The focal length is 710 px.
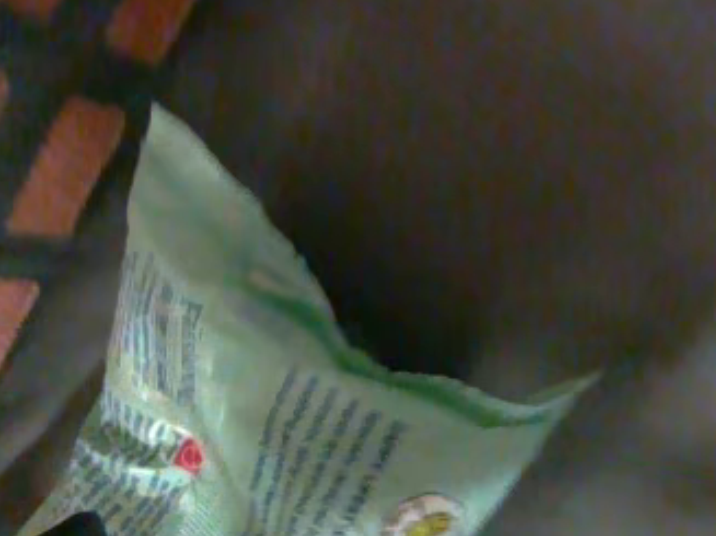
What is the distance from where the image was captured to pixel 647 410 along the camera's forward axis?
13.6cm

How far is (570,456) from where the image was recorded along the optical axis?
142mm

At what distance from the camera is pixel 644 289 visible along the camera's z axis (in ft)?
0.44

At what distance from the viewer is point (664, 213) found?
0.437ft

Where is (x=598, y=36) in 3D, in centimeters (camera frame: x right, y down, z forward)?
(4.7, -4.6, 13.7)

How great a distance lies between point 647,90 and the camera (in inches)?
5.25

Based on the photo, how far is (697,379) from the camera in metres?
0.13

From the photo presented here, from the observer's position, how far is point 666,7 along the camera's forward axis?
0.13 metres

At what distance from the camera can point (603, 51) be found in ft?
0.45

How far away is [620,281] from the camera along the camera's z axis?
0.449 ft
